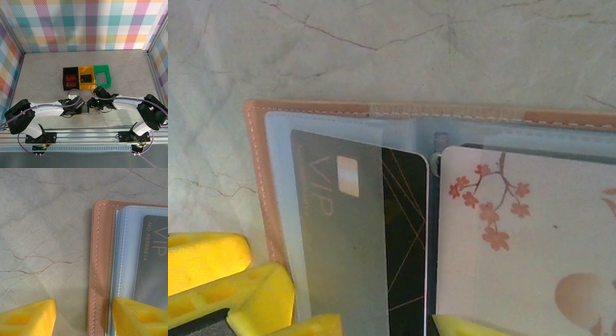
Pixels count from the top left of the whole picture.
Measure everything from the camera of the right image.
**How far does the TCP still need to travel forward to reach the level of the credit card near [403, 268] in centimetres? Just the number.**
1.8

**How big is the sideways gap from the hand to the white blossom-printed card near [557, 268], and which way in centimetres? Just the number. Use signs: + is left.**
-3.8

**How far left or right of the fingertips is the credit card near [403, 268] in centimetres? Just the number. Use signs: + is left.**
-0.5

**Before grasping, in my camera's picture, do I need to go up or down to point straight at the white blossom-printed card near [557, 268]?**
up

